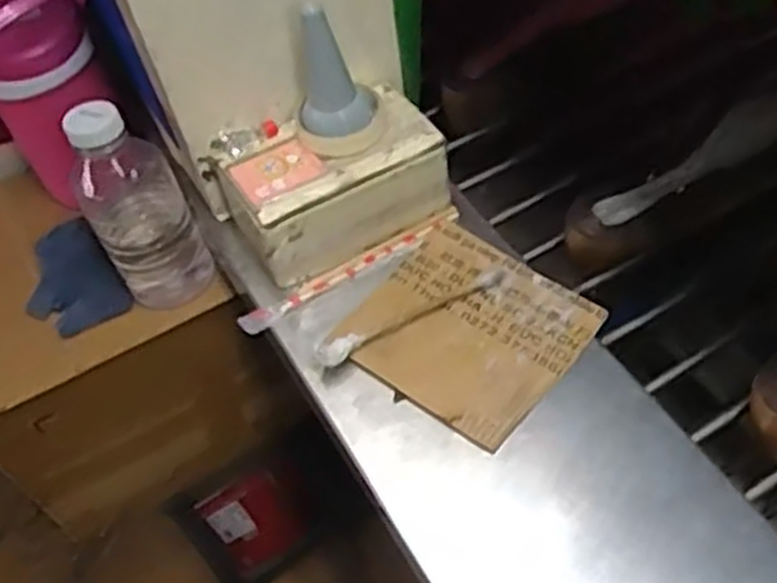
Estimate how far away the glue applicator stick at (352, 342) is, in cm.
75.7
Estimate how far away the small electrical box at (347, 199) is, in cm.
82.0
